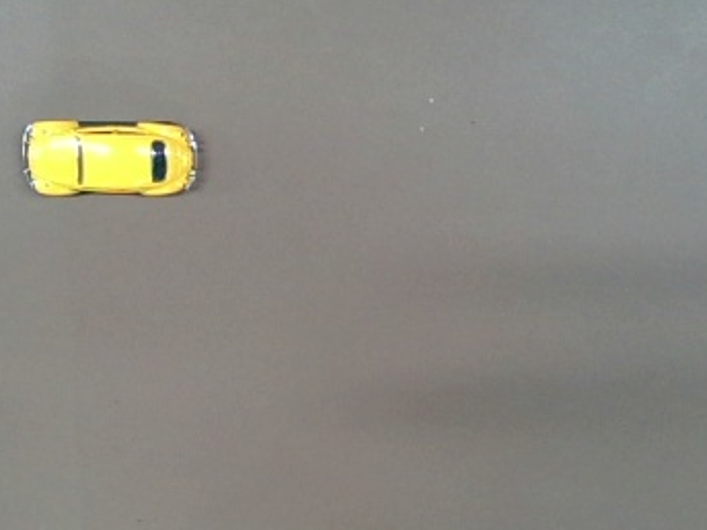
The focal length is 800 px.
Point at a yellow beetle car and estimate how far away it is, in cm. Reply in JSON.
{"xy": [72, 157], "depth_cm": 50.0}
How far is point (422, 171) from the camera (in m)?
0.535
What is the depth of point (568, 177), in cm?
53.7
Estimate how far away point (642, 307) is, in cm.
56.0
